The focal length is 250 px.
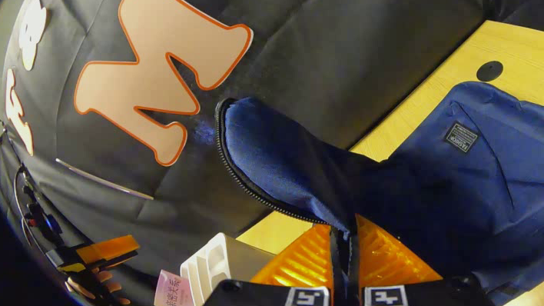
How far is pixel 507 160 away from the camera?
0.162 meters

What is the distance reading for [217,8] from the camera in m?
0.353

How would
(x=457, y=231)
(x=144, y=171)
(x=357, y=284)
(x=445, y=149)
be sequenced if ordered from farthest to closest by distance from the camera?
(x=144, y=171)
(x=445, y=149)
(x=457, y=231)
(x=357, y=284)

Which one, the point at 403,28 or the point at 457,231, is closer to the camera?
the point at 457,231

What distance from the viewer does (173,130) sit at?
484 millimetres

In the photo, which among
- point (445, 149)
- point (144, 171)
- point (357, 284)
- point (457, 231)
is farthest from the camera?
point (144, 171)

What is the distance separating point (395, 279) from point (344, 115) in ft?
1.428

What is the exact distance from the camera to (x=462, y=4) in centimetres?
28.4

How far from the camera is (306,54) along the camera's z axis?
0.395m

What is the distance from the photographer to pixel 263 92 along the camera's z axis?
0.443 meters

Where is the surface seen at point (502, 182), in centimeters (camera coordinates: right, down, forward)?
(21.9, 4.7, 16.1)

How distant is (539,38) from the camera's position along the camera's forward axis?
6.80 inches

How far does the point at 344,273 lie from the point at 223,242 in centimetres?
33.2

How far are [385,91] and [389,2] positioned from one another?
0.202m

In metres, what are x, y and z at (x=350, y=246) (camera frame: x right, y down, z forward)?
(0.033, 0.050, 0.103)

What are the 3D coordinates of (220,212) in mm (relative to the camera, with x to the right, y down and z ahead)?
(-152, 191, 673)

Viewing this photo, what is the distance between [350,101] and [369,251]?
16.05 inches

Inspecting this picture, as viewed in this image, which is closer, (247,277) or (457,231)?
(457,231)

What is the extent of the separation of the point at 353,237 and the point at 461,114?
0.247m

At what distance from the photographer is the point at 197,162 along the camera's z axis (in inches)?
21.34

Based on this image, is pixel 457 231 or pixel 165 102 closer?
pixel 457 231

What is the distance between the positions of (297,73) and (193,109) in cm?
21.7

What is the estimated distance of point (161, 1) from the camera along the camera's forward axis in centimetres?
34.3
